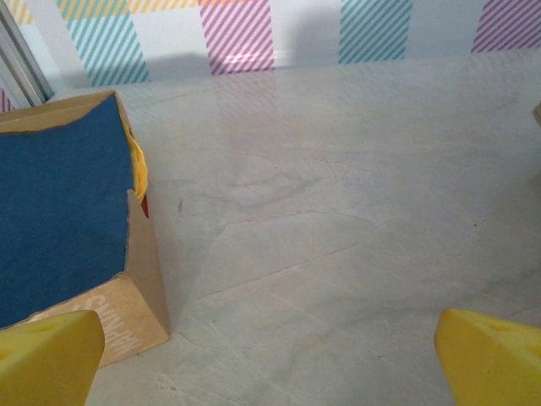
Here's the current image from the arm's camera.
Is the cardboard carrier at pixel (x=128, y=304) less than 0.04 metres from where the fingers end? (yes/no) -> no
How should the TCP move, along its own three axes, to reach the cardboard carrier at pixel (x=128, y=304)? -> 0.059 metres left; 0.027 metres down; 0.039 metres forward
